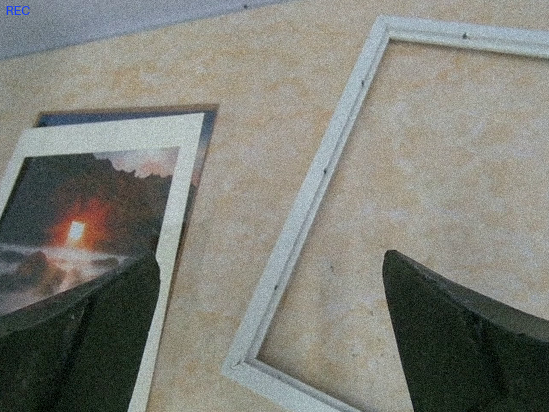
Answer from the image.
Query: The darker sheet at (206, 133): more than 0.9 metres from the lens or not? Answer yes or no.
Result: No
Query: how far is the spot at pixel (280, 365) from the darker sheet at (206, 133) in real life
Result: About 0.290 metres apart.
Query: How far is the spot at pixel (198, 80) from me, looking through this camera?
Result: Approximately 0.521 metres.
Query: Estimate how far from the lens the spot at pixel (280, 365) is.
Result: About 0.343 metres.
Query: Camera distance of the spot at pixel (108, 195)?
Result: The spot at pixel (108, 195) sits about 0.474 metres away.
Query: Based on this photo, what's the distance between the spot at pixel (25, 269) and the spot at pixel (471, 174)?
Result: roughly 0.527 metres
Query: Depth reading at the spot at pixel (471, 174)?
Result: Approximately 0.371 metres.
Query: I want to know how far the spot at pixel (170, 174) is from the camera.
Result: That's 0.463 metres.
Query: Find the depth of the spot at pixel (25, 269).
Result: Close to 0.458 metres.
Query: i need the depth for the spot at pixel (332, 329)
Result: Somewhere near 0.344 metres.
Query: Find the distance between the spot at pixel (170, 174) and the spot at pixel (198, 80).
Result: About 0.149 metres, straight-line.
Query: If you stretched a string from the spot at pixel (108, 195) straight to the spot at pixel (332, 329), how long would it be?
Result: Estimated: 0.322 metres.
